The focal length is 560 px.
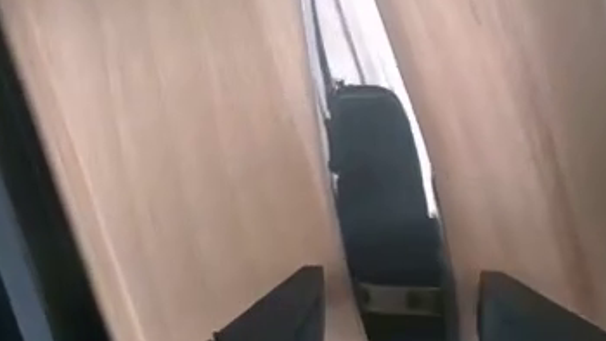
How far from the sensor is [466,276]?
10.5 cm

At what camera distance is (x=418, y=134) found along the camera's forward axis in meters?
0.104

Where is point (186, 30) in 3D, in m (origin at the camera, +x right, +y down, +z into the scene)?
(-0.022, -0.026, 0.111)

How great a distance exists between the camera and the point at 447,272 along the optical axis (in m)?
0.105

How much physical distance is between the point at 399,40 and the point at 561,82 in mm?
31

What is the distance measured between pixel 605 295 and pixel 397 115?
0.053 meters

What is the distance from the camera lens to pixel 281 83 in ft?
0.353

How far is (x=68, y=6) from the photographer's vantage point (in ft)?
0.374

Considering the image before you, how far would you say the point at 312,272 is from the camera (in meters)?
0.101

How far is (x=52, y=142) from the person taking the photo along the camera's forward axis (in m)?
0.115

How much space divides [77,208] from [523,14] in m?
0.094

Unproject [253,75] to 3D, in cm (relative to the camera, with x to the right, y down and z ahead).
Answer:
(-0.9, -1.8, 10.9)

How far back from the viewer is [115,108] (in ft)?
0.371

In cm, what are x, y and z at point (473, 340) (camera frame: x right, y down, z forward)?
(3.3, 3.3, 10.6)

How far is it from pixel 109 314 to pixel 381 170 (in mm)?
61

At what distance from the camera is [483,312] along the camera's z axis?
0.100 meters

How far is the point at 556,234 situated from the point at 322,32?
0.189ft

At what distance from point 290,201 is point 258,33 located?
3.2 cm
